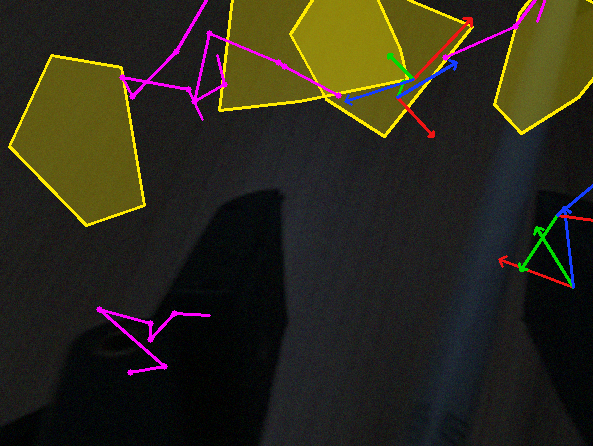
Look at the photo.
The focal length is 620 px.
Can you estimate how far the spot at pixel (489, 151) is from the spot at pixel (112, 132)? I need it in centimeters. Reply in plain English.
Best guess: 12.4 cm.
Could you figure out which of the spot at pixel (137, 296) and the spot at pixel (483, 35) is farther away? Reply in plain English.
Looks like the spot at pixel (483, 35).
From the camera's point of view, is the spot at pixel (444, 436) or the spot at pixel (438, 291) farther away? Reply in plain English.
The spot at pixel (438, 291), I'd say.
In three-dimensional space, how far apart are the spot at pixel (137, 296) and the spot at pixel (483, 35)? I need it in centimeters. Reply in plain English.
It's about 15.1 cm.
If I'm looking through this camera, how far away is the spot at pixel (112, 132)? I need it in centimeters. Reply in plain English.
Its depth is about 21.3 cm.
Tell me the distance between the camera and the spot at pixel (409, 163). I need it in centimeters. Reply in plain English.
It's 19.6 cm away.
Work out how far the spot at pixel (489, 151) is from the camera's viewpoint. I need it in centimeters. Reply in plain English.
Looks like 19.5 cm.
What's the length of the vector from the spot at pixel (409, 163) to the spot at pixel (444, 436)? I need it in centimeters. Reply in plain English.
Just about 12.7 cm.
